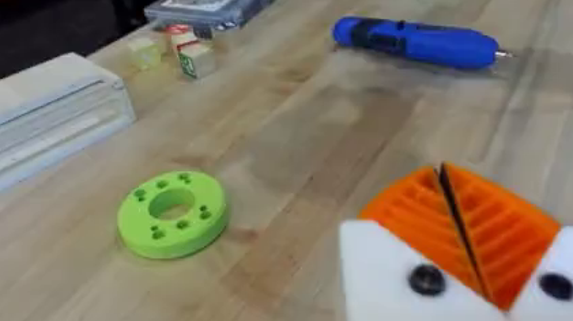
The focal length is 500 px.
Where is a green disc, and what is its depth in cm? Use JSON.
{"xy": [174, 208], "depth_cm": 42.4}
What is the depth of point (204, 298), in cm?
35.3
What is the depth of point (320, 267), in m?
0.37
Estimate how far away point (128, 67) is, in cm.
64.7
